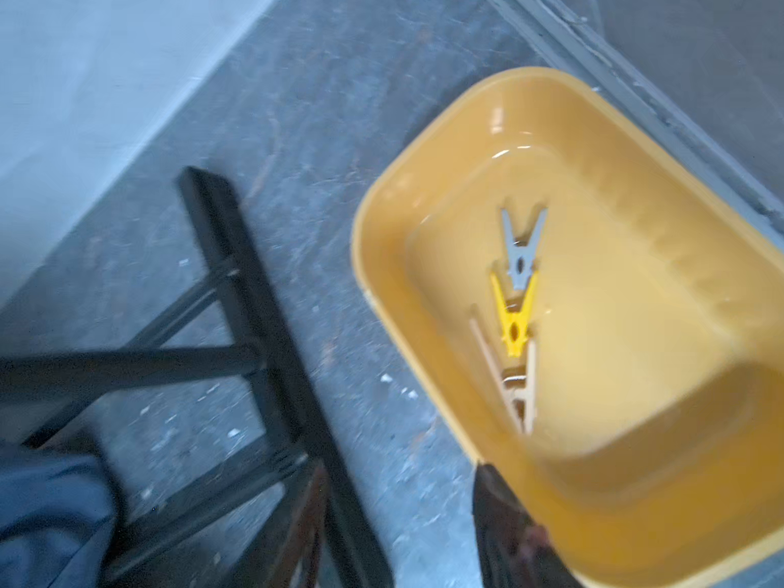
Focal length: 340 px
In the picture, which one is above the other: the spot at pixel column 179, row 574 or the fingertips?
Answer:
the fingertips
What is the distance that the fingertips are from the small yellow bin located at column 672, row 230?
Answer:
19.8 centimeters
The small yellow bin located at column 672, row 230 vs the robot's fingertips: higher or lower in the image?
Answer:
higher
